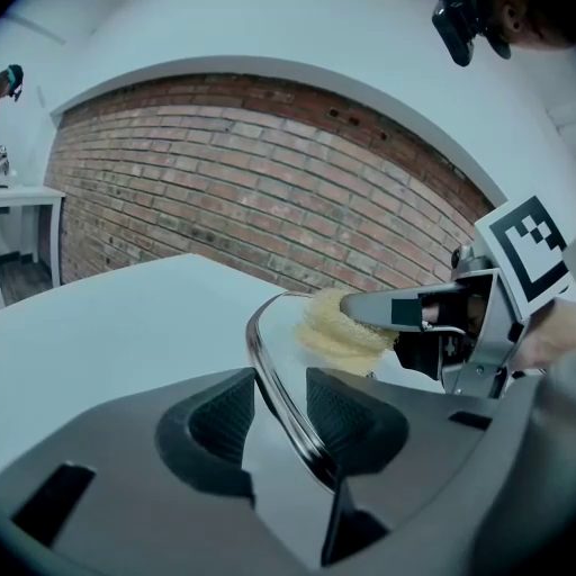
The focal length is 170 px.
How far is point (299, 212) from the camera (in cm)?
52.8
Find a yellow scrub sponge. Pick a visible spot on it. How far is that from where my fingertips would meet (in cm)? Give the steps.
Where the fingertips would meet: at (290, 364), depth ≈ 11.0 cm
Yellow scrub sponge: at (340, 332), depth ≈ 16.2 cm
Ahead = object depth - fingertip depth = 16.2 - 11.0 = 5.2 cm
Right of the fingertips ≈ 5.4 cm
Down from the fingertips ≈ -0.8 cm
Straight-line distance = sqrt(ahead^2 + right^2 + down^2) = sqrt(5.2^2 + 5.4^2 + (-0.8)^2) = 7.5 cm
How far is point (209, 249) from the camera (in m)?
0.586
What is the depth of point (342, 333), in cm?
16.1
